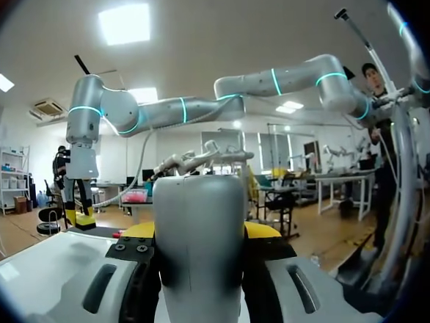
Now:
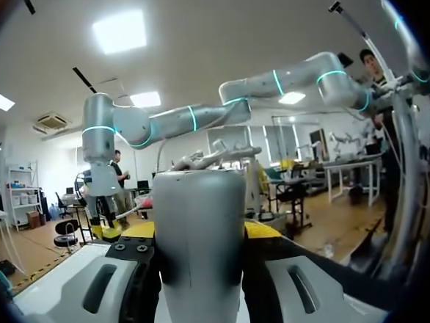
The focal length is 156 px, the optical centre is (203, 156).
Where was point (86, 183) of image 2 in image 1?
[65, 164]
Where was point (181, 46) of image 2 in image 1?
[184, 44]
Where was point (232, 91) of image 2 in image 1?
[228, 87]
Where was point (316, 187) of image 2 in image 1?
[306, 198]
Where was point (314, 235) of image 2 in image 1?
[301, 245]
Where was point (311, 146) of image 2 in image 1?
[304, 157]
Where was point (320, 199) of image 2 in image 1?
[309, 210]
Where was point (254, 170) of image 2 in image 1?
[244, 176]
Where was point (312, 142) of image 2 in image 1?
[306, 153]
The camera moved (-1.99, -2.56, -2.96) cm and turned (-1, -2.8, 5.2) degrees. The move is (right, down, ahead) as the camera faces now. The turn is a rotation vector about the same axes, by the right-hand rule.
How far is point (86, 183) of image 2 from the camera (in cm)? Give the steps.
Same point in image 1: (65, 164)
Lens distortion: too large to triangulate
Depth by eye ≈ 30.4 cm
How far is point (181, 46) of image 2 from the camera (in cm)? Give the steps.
Same point in image 1: (184, 44)
Lens distortion: too large to triangulate
Depth by eye ≈ 171.0 cm
